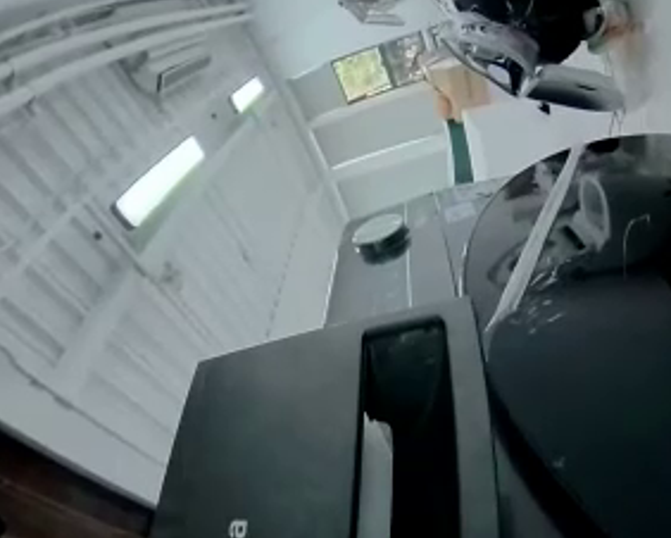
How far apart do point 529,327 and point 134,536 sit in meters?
2.13

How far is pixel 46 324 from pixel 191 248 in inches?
60.30

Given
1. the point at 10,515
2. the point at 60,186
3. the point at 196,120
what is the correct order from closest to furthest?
the point at 10,515 → the point at 60,186 → the point at 196,120

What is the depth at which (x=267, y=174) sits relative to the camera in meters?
4.96

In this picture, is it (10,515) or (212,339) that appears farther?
(212,339)

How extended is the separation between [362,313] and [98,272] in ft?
7.51

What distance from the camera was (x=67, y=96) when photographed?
7.309ft

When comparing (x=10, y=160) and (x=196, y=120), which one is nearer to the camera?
(x=10, y=160)

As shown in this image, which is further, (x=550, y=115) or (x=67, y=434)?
(x=550, y=115)

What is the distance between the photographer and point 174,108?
3.42 meters

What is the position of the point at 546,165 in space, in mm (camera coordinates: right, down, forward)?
(224, -122, 386)

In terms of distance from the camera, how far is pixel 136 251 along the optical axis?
86.97 inches

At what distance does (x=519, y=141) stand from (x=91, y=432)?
345.1 cm

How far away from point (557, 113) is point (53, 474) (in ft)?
13.05

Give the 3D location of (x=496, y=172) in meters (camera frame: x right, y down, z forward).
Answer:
(1.240, -0.795, 2.882)

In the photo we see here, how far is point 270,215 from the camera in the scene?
4728 mm

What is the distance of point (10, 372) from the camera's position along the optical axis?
1.15 metres

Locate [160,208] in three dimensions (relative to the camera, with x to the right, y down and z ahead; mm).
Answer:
(-1317, -530, 2695)

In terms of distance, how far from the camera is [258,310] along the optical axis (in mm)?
3823

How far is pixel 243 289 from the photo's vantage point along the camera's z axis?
12.042 feet

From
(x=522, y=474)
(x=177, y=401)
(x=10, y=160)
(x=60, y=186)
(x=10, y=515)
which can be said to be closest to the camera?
(x=522, y=474)

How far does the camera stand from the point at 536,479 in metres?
0.16

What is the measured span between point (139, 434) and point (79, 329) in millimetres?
778
